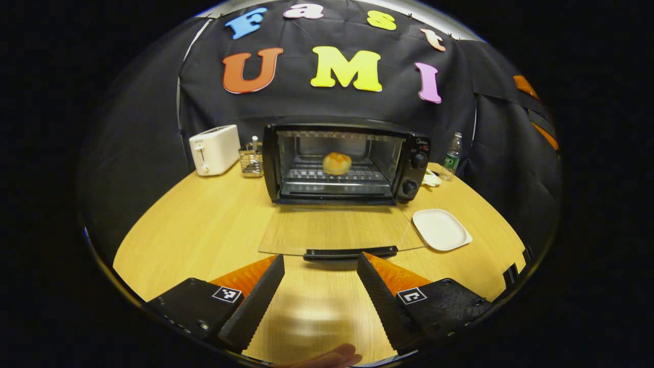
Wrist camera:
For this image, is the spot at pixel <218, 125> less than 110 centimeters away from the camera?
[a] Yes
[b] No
a
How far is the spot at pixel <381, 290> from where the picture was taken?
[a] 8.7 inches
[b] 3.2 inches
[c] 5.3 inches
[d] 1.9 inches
b
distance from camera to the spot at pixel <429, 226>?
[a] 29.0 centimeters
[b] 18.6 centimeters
a
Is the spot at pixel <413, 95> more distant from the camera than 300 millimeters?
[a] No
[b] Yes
b
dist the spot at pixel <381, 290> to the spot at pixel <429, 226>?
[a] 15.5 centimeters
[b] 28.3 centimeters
b
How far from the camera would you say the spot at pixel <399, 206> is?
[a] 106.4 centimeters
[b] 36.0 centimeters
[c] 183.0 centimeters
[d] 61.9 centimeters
b
